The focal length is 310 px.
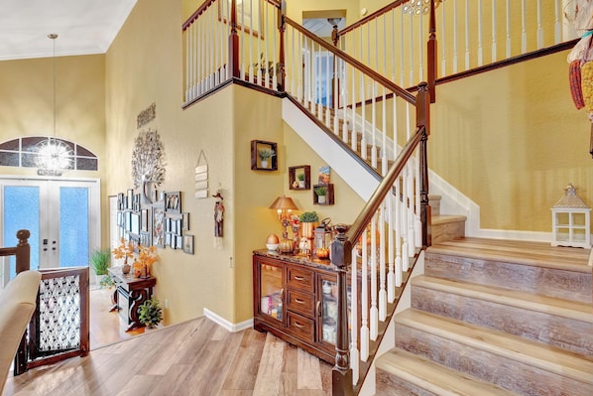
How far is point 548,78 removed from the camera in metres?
2.59

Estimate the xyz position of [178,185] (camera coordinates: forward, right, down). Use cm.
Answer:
(426, -165, -18)

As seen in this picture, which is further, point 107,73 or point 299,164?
point 107,73

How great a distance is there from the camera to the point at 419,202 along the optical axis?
238 cm

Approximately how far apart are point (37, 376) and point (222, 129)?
2.62 meters

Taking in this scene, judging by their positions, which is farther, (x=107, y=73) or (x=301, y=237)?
(x=107, y=73)

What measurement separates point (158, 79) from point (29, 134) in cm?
348

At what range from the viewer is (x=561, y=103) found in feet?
8.29

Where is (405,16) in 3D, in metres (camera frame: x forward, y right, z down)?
(3.81, 1.34, -2.25)

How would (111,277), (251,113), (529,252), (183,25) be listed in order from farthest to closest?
1. (111,277)
2. (183,25)
3. (251,113)
4. (529,252)

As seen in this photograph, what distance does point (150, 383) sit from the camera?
7.42ft

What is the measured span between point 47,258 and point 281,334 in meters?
5.92

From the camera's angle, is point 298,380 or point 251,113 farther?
point 251,113

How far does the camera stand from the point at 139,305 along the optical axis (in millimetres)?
4620

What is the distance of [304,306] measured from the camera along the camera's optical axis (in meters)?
2.67

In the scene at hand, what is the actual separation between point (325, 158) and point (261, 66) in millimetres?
1449

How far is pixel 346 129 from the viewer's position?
2844 mm

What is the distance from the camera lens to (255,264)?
10.5ft

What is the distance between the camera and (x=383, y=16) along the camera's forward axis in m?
3.67

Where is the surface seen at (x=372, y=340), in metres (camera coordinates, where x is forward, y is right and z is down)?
(1.85, 0.45, 0.86)

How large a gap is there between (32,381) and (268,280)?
196 centimetres

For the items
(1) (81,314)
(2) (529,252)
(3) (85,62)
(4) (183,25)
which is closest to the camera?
(2) (529,252)

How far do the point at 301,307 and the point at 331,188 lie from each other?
3.74 ft
